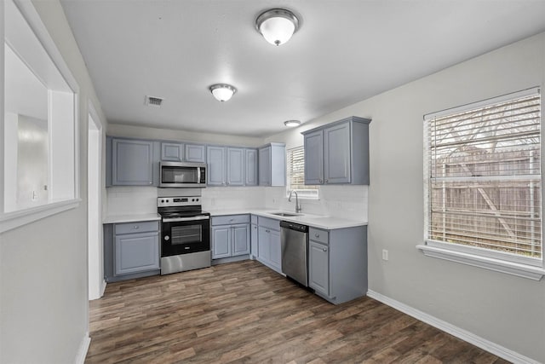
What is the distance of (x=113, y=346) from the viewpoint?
2.24 meters

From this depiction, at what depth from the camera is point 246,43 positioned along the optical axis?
1.98 metres

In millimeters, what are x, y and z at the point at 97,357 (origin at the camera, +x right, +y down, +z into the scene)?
(-1410, 1413, 2094)

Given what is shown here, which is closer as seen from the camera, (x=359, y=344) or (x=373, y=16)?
(x=373, y=16)

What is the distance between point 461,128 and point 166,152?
4.12 metres

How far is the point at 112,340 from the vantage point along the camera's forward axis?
2.33 m

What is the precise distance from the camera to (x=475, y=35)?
6.30ft

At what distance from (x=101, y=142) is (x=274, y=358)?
3.29 meters

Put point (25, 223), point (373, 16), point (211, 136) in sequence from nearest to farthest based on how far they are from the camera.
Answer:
point (25, 223) < point (373, 16) < point (211, 136)

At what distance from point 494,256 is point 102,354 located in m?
3.35

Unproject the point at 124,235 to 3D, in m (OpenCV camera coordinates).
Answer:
(-2.15, 0.78, 3.77)

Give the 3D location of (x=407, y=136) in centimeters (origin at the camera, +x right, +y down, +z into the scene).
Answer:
(146, -49, 281)

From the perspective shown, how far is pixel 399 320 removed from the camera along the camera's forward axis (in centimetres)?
263

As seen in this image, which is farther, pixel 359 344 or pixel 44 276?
pixel 359 344

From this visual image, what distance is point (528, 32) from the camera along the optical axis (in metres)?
1.89

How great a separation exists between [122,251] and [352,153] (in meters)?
3.47

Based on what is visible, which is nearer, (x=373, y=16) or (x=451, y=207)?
(x=373, y=16)

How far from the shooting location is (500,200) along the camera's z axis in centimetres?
215

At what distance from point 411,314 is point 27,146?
443 centimetres

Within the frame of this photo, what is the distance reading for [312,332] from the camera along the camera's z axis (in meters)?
2.45

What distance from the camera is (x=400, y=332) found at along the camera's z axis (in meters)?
2.44

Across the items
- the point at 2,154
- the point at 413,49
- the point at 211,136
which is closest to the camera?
the point at 2,154

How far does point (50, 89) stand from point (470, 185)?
11.1 ft
